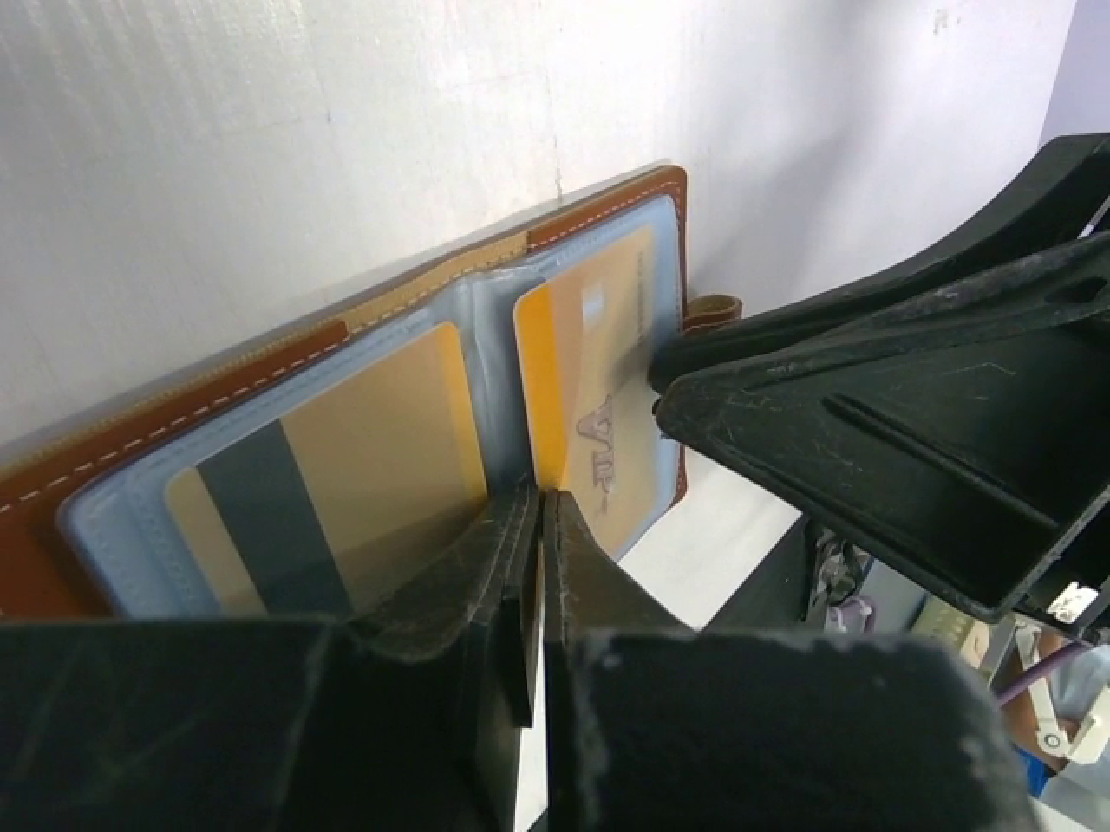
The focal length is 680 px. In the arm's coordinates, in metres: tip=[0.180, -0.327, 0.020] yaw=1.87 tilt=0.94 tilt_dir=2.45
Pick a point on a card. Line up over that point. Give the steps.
Card: pixel (318, 512)
Spot straight below the gripper: (503, 478)
Error right in the picture ≈ -0.048 m
Error up in the picture ≈ 0.016 m (measured parallel to the ground, though from here the point appears below the landing spot)
Picture right, in the arm's axes = (cos(yaw), sin(yaw)) = (cos(1.87), sin(1.87)) = (-0.295, 0.956)
Picture up, in the arm's axes = (-sin(yaw), cos(yaw)) = (-0.956, -0.295)
Move = error right * picture right + error up * picture up = -0.048 * (-0.295, 0.956) + 0.016 * (-0.956, -0.295) = (-0.001, -0.051) m
New position = tip + move = (0.180, -0.327) + (-0.001, -0.051) = (0.179, -0.378) m
Length of the move = sqrt((-0.001)^2 + (-0.051)^2) = 0.051 m
Lined up before the move (within 0.02 m)? 0.051 >= 0.02, so no
